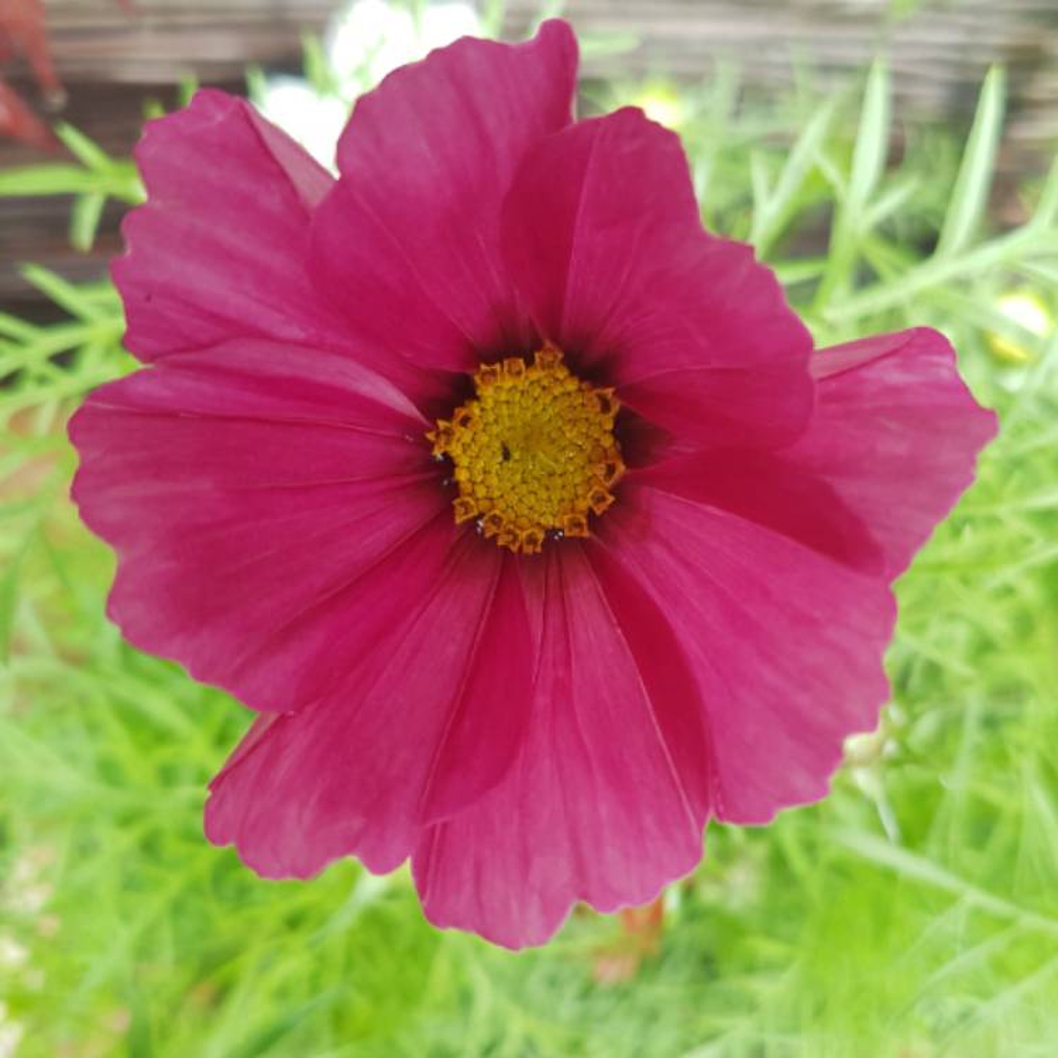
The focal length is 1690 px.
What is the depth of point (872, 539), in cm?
12.3
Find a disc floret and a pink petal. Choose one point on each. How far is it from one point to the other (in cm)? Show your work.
Disc floret: pixel (531, 452), depth ≈ 14.1 cm
Pink petal: pixel (581, 770), depth ≈ 13.6 cm
Difference across the image ≈ 2.6 cm
Depth difference = 14.1 − 13.6 = 0.5 cm
Straight-line distance = √(difference across the image² + depth difference²) = √(2.6² + 0.5²) = 2.6 cm
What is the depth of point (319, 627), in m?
0.135
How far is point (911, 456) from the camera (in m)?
0.124
